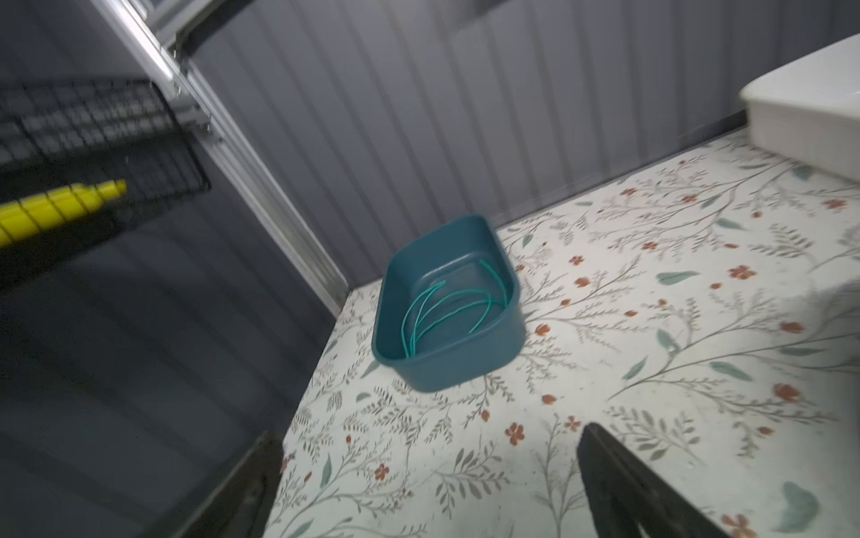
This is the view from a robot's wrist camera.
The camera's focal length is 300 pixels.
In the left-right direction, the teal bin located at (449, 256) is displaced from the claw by 36 millimeters right.
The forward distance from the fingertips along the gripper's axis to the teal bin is 378 millimeters.
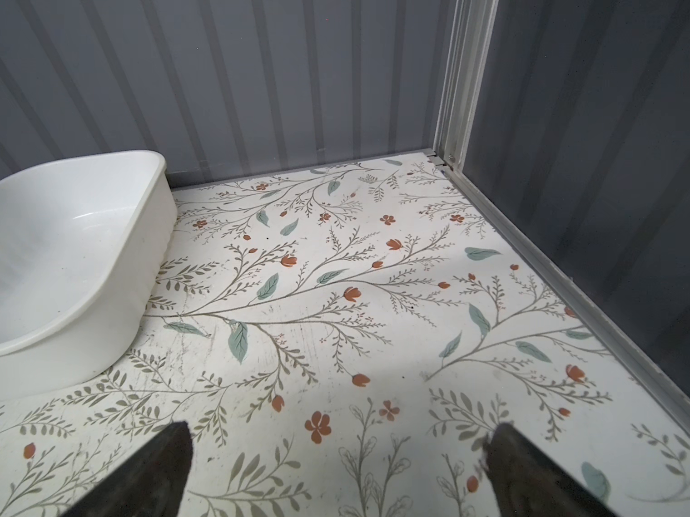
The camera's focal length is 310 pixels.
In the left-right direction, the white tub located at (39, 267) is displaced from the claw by 299 millimeters left.
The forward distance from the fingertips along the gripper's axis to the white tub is 216 millimeters.
